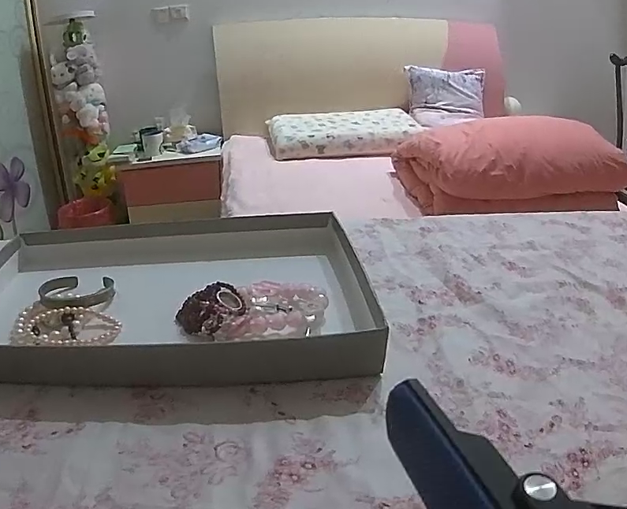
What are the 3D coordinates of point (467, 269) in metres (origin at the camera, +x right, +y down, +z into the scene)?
(0.144, 0.013, 0.435)

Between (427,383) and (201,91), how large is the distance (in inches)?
86.35

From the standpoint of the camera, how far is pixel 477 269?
43.5cm

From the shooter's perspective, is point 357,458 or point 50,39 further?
point 50,39

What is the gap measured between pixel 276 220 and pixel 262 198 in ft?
3.588

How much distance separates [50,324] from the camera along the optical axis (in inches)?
13.11

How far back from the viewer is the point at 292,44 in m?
2.146

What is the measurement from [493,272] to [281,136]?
1.617 metres

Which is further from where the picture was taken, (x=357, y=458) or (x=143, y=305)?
(x=143, y=305)

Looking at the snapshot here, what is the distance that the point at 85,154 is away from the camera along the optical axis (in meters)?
2.056

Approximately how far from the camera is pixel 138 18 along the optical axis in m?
2.025

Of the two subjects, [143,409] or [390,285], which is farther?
[390,285]

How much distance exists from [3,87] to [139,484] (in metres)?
2.027

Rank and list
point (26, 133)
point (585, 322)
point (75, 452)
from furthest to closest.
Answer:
point (26, 133)
point (585, 322)
point (75, 452)

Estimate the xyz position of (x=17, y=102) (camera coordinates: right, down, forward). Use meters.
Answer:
(-1.268, -0.693, 1.771)

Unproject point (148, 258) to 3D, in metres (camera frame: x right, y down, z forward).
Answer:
(-0.158, 0.003, 0.448)

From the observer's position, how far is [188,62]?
7.064 ft

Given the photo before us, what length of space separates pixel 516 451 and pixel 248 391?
0.544 feet

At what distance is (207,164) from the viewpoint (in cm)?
202.6

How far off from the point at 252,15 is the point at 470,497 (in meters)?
2.371

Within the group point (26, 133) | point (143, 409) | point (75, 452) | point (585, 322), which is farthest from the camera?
point (26, 133)

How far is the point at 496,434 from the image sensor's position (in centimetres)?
25.0

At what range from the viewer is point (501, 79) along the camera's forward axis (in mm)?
2323
